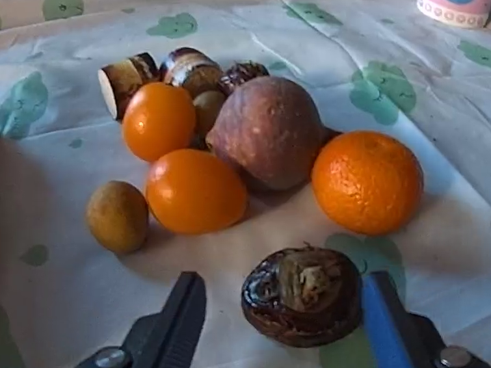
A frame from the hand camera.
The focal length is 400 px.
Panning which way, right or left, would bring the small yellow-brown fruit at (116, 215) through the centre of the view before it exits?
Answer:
left
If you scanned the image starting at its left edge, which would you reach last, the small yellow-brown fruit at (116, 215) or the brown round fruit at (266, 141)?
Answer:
the brown round fruit
